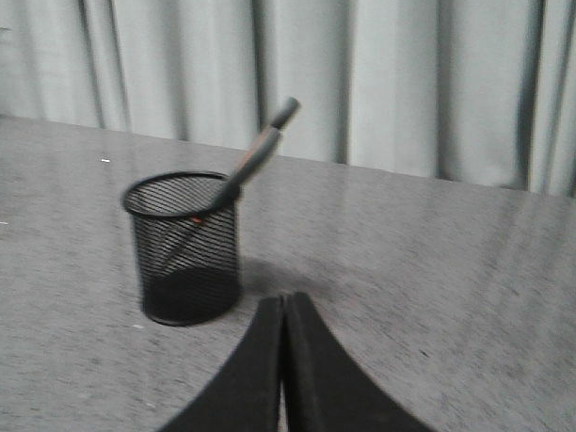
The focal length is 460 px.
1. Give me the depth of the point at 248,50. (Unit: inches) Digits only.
27.4
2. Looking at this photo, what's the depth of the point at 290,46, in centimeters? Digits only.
65.3
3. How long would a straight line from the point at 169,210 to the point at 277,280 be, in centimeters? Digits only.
11.2
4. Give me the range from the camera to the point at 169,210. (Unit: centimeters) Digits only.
39.5
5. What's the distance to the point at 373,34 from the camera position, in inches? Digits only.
23.7
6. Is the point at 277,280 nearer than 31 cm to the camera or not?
no
